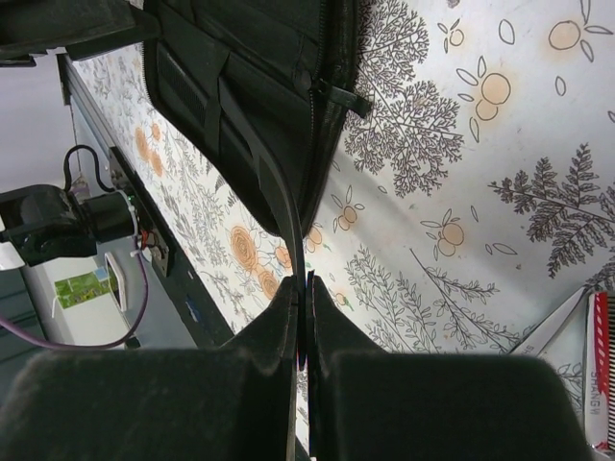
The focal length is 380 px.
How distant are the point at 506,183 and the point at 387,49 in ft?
0.248

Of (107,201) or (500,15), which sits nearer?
(500,15)

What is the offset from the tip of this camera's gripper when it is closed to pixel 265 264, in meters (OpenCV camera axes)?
(-0.031, 0.004, 0.146)

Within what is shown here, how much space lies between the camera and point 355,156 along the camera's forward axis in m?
0.193

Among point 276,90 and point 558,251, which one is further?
point 276,90

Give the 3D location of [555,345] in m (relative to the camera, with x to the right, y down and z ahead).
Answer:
(0.095, 0.042, 0.143)

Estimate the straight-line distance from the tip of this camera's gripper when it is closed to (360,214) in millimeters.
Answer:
68

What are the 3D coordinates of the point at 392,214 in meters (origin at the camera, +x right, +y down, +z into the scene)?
(0.042, -0.010, 0.185)

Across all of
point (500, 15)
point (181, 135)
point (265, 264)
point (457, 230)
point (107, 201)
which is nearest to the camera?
point (500, 15)

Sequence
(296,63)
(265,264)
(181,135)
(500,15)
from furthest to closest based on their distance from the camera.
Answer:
(181,135) > (265,264) > (296,63) > (500,15)

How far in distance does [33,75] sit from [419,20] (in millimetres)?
686

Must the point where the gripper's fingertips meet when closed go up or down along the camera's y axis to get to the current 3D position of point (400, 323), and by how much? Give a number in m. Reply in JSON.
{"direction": "down", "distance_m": 0.029}

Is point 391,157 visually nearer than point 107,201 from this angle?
Yes

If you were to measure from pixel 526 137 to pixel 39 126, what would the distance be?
0.788 m

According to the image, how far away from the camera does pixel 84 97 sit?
57.8cm

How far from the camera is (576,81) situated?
0.115m

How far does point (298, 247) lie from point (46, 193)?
0.421m

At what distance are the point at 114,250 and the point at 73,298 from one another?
0.238 meters

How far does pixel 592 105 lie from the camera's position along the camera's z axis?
11.4 cm

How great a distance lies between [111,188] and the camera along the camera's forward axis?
1.704 ft

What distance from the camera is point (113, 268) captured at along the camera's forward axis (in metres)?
0.742

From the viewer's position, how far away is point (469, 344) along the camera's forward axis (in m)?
0.173

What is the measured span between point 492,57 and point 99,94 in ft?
1.739

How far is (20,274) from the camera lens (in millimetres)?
2100

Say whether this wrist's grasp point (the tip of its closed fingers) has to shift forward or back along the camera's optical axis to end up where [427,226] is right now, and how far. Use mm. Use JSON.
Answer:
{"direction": "forward", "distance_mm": 23}

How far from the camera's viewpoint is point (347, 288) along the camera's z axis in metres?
0.229

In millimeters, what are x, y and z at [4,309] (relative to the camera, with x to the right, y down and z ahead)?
(-1664, 411, 2045)
